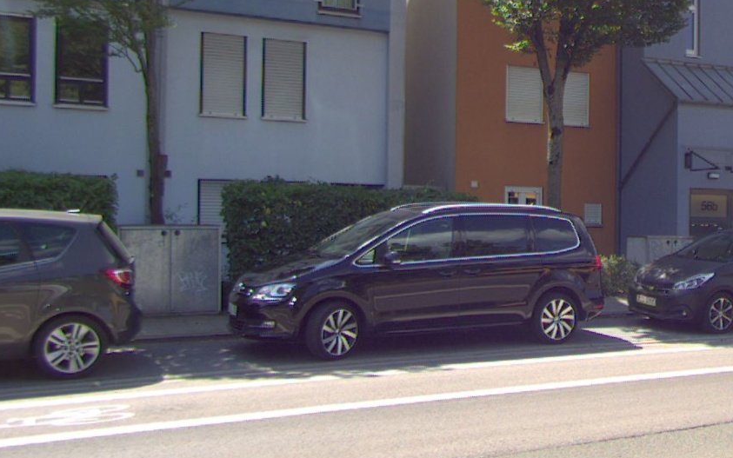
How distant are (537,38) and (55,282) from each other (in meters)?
10.3

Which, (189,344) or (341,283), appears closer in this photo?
(341,283)

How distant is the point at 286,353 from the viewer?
1017 centimetres

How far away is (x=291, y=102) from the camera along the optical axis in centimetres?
1770

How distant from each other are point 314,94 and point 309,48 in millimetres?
890

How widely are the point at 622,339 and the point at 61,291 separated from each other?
21.3ft

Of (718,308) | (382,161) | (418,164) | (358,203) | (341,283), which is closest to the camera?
(341,283)

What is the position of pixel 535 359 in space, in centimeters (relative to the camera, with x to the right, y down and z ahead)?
(179, 134, 900)

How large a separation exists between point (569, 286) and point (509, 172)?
8.84m

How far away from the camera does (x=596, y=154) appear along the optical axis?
20.3m

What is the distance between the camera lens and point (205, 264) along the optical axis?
13.4 meters

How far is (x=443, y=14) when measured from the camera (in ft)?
64.9

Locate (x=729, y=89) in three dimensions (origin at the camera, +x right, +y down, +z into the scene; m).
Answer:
(8.38, -3.12, 18.67)

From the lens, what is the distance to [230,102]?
57.1 ft

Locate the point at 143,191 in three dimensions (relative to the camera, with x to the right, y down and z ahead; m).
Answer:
(-3.95, -0.68, 17.04)

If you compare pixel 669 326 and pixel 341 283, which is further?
pixel 669 326

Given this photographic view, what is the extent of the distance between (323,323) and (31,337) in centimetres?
278

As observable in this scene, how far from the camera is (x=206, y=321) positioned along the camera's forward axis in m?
11.9

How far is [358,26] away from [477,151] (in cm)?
383

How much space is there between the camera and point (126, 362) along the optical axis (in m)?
9.77

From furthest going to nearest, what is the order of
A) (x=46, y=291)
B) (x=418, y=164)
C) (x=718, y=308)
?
(x=418, y=164), (x=718, y=308), (x=46, y=291)

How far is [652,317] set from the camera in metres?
12.6

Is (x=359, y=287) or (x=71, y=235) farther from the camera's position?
(x=359, y=287)
